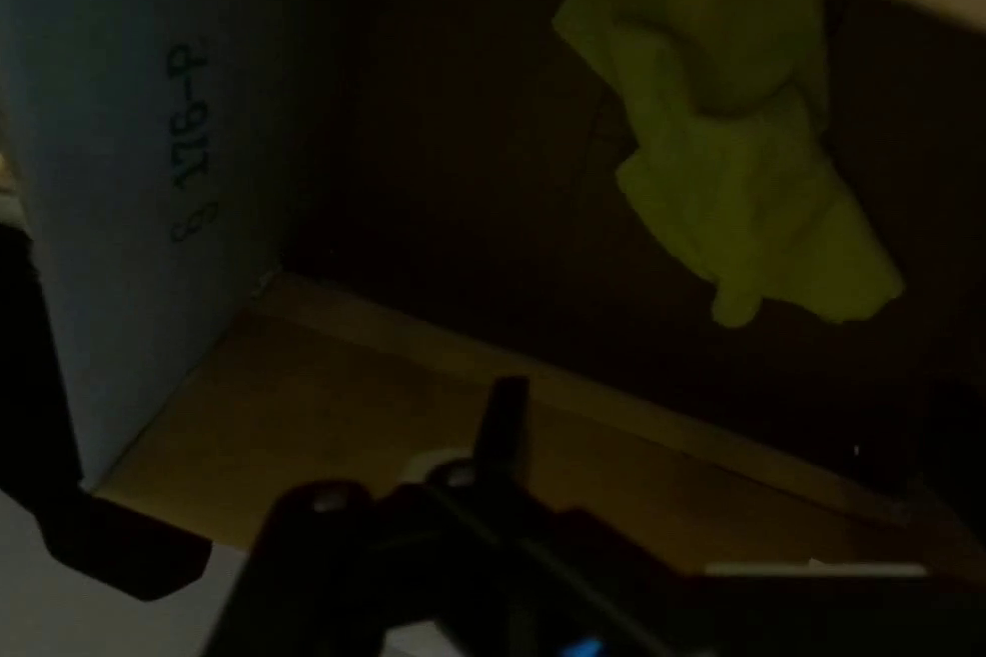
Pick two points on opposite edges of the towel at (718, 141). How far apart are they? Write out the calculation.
Real size ≈ 13.9 cm
Endpoints: (615, 170), (828, 112)
Size in the image = √((828 - 615)² + (170 - 112)²) = 221 px
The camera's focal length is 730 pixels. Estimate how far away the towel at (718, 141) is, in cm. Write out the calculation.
Distance from the camera = focal length × real size / size in the image = 730 × 13.9 / 221 = 45.9 cm
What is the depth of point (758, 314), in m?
0.542
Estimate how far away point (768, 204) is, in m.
0.467
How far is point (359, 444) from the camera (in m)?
0.433
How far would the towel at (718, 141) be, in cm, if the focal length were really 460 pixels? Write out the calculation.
Distance from the camera = focal length × real size / size in the image = 460 × 13.9 / 221 = 28.9 cm
